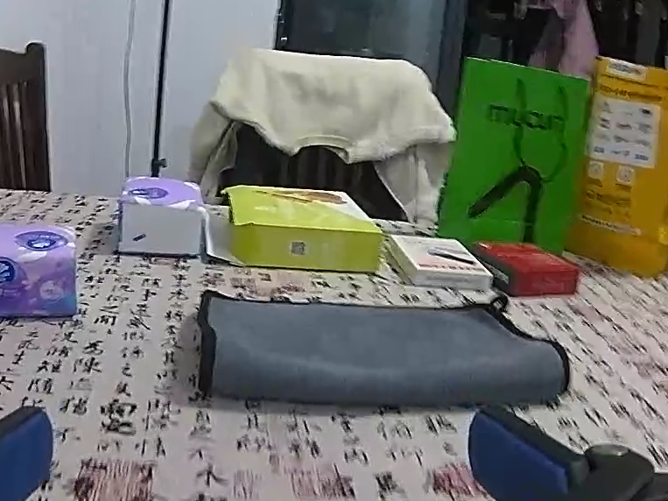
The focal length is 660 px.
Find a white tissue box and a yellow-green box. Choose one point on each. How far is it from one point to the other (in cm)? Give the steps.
White tissue box: pixel (161, 210), depth ≈ 74.4 cm
Yellow-green box: pixel (277, 226), depth ≈ 74.9 cm
Difference in the image plane ≈ 13.5 cm
Depth difference = 74.9 − 74.4 = 0.5 cm
Total distance = √(difference in the image plane² + depth difference²) = √(13.5² + 0.5²) = 13.5 cm
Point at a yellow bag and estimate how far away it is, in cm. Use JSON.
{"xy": [643, 127], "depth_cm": 83.5}
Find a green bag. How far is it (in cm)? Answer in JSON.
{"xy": [521, 119], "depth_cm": 85.0}
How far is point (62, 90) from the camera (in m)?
1.680
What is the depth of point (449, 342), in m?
0.540
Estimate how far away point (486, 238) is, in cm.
89.9
